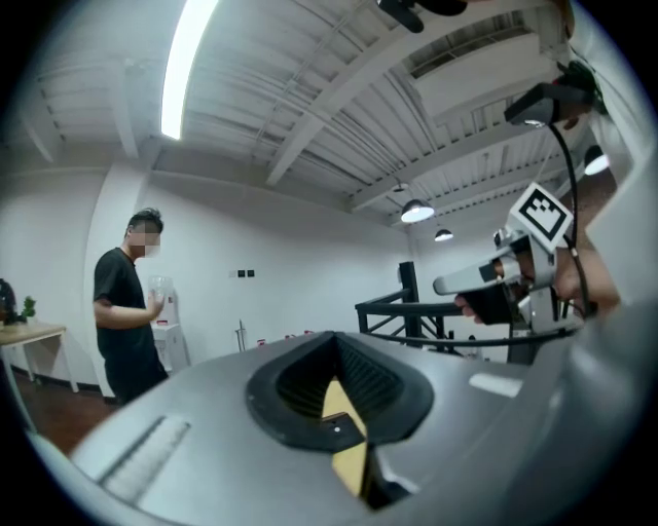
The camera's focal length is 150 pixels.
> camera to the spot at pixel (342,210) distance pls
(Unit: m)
2.893
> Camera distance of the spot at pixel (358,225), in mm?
3263
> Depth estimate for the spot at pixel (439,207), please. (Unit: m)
3.216
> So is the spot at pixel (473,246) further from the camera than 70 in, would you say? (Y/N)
Y.
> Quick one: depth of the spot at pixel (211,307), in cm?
135.5
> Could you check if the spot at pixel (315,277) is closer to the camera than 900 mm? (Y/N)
N.
